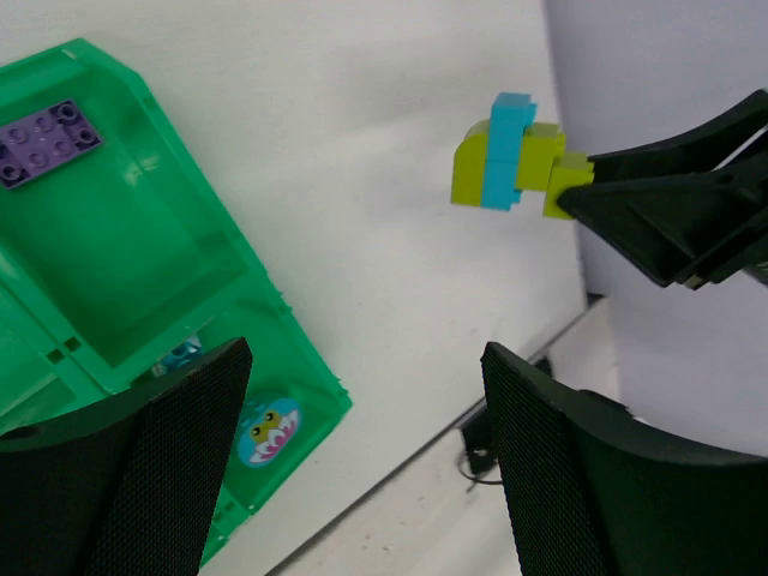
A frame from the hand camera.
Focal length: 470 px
For the fingertips to be even with the light blue brick located at (x=513, y=111), the arm must advance 165 millimeters.
The yellow-green brick located at (x=543, y=147) is located 183 millimeters from the end effector's fingertips.
Measured at the fingertips, my distance to the purple brick located at (x=46, y=138) is 268 millimeters.
The separation between the fingertips and the light blue lego located at (x=499, y=195) measures 178 millimeters.
